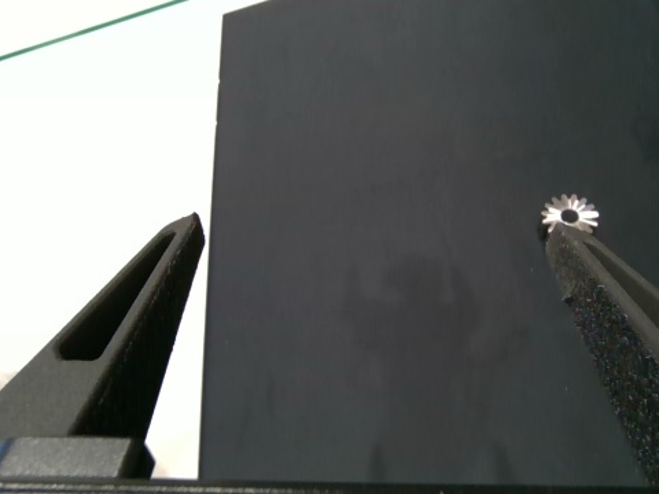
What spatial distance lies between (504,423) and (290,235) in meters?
0.30

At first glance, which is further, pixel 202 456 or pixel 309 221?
pixel 309 221

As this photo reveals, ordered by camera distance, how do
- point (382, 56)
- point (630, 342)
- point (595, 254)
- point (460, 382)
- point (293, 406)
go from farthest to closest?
point (382, 56) → point (293, 406) → point (460, 382) → point (595, 254) → point (630, 342)

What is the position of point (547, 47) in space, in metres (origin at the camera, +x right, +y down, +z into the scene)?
(0.279, -0.256, 0.560)

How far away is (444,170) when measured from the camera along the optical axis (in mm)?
517

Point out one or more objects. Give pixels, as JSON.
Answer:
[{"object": "larger gear", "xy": [570, 213]}]

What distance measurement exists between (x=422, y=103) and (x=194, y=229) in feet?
1.69

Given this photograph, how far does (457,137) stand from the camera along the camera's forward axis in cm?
53.3

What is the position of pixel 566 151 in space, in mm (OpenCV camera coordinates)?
(264, -106, 488)

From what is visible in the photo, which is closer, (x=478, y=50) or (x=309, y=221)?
(x=309, y=221)

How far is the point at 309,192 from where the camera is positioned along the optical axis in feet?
1.81

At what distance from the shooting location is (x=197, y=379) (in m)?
0.48

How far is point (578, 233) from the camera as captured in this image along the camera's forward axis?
0.378 ft

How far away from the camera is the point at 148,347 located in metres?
0.09

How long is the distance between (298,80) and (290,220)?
236mm

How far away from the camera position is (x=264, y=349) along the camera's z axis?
475 mm

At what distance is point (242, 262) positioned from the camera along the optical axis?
53.2cm
